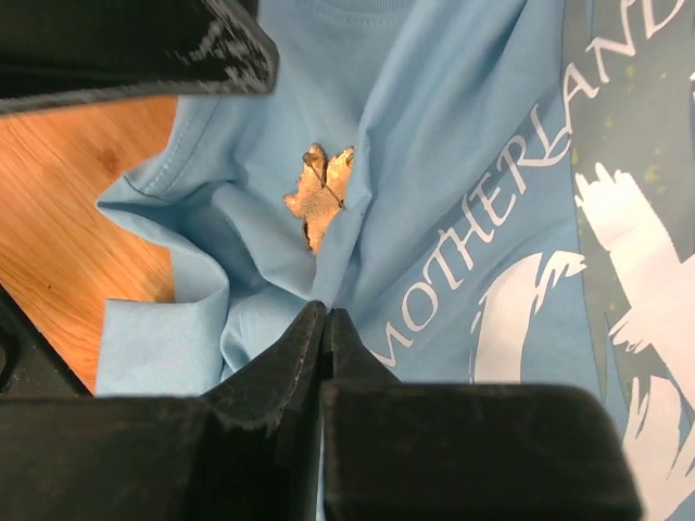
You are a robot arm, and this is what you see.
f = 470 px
Input: What's the as-the-crow-flies distance from the light blue T-shirt seen at (432, 130) to the spot at (335, 26)? In mm, please. Roughly is fine. Spell it out.
Output: Fifty-nine millimetres
Input: The light blue T-shirt seen at (432, 130) is it farther from camera than the spot at (121, 380)? Reply YES or NO.
Output: NO
Input: The spot at (121, 380) from the spot at (597, 284), distance? In mm, please. Roughly is fine. Spell it out.
Output: Two hundred thirteen millimetres
Input: Which is farther out, the spot at (50, 293) or the spot at (662, 373)?
Output: The spot at (50, 293)
Input: What's the camera's distance to the spot at (335, 26)? In mm, please. Roughly is fine. Spell it out.
Output: One hundred eighty millimetres
